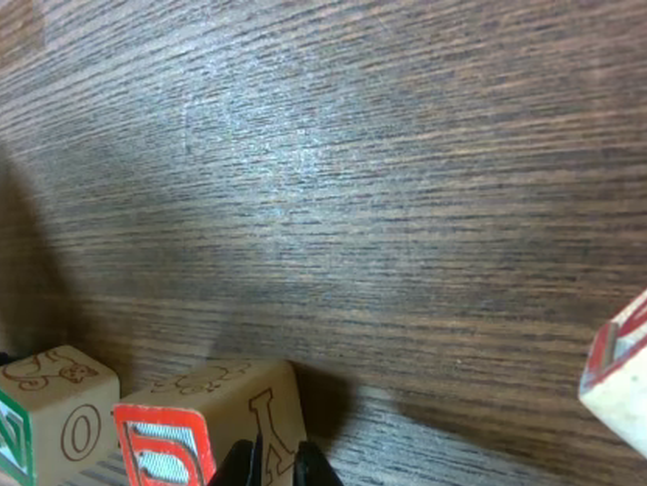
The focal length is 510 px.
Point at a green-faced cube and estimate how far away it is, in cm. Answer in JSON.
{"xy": [48, 394], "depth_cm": 14.4}
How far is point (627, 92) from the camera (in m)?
0.071
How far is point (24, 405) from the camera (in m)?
0.138
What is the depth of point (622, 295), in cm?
7.6
